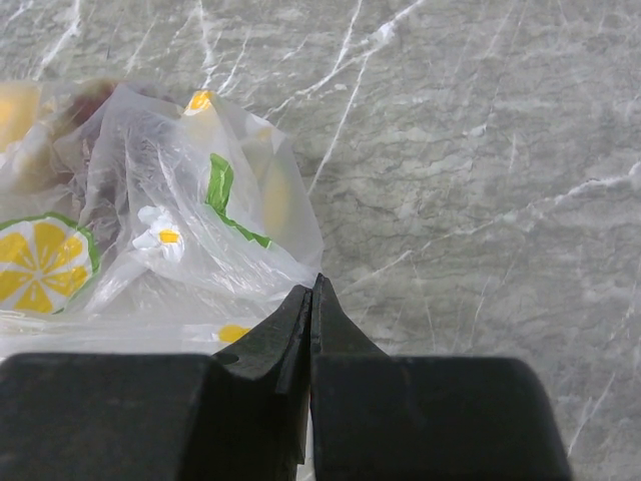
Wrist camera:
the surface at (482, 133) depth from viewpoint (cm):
28.0
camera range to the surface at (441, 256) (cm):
27.2
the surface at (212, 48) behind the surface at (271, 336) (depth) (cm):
22.5
